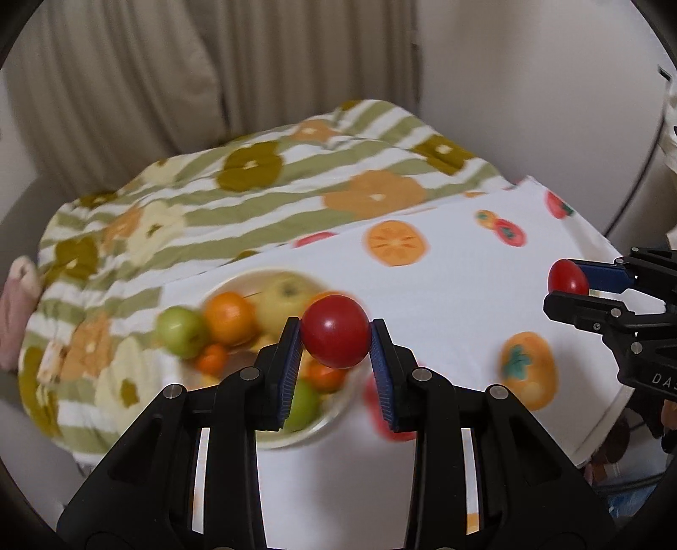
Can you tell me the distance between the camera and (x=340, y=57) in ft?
3.27

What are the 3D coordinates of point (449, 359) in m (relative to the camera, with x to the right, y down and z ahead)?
(0.119, 0.105, 0.240)

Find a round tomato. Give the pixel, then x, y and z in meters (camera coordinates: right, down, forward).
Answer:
(336, 331), at (0.000, 0.030, 0.106)

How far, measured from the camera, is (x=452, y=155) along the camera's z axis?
0.79 meters

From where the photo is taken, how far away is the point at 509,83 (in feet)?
2.14

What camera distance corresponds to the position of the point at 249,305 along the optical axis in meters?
0.26

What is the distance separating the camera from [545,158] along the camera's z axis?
2.179ft

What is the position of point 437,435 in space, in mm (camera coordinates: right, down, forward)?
(25, 44, 51)

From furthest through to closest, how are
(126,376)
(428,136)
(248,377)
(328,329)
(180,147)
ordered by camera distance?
(180,147) > (428,136) > (126,376) > (328,329) > (248,377)

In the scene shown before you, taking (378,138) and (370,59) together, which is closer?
(378,138)

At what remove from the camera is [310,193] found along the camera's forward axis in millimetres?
737

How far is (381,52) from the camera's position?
1026mm

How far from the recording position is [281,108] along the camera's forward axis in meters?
1.12

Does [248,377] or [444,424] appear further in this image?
[248,377]

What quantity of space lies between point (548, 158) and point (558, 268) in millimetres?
894

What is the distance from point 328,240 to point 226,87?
995 mm

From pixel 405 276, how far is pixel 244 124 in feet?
3.77

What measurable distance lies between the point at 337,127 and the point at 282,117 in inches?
12.22
